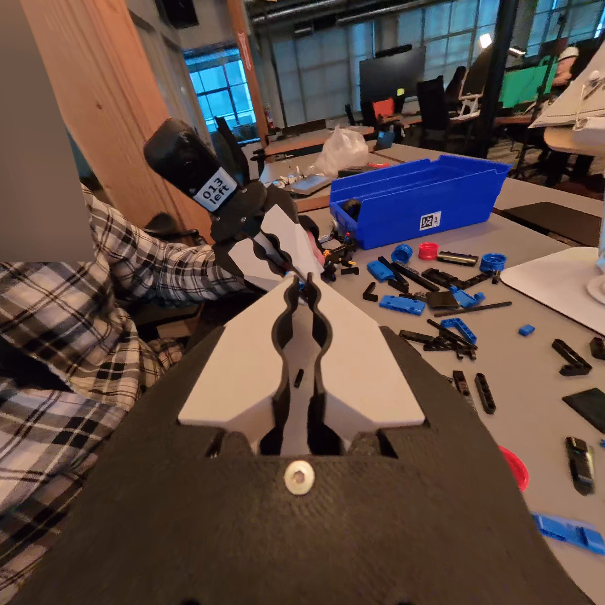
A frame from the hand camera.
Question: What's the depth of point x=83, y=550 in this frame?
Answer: Depth: 1.7 in.

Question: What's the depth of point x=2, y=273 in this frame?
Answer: Depth: 8.7 in.

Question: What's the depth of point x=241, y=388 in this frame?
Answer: Depth: 2.8 in.

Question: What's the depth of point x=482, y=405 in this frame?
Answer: Depth: 9.1 in.

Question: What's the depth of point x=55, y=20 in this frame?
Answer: Depth: 18.3 in.

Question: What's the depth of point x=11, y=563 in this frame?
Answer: Depth: 8.3 in.

